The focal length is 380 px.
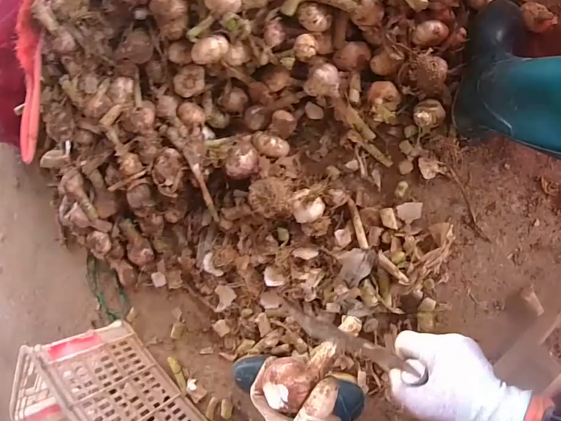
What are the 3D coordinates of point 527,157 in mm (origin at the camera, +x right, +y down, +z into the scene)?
(376, -85, 486)

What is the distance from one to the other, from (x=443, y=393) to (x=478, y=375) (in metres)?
0.037

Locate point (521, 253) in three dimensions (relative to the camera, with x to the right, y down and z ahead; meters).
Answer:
(0.367, 0.068, 0.491)

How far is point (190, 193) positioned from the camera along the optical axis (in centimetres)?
67.5

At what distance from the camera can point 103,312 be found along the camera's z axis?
86.7 cm

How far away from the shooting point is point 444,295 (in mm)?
534

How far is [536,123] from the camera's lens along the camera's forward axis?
34.4 centimetres

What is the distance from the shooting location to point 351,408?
0.515 m

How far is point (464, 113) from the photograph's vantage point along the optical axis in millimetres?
473

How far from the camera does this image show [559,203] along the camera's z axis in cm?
46.9

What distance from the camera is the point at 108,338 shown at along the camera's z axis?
75.4cm

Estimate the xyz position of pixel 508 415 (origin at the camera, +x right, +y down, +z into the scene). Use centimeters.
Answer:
(17.9, 17.8, 24.0)

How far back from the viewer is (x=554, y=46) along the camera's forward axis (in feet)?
1.572
